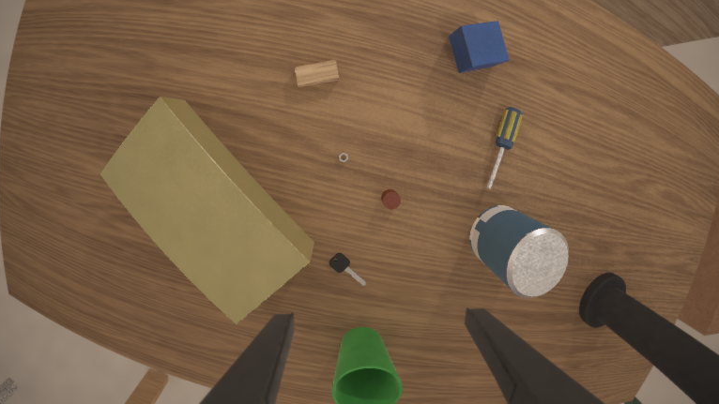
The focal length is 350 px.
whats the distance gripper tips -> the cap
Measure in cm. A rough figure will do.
26 cm
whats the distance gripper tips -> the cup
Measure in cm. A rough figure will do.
33 cm
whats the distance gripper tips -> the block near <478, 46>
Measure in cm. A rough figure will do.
30 cm
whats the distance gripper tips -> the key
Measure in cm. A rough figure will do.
29 cm
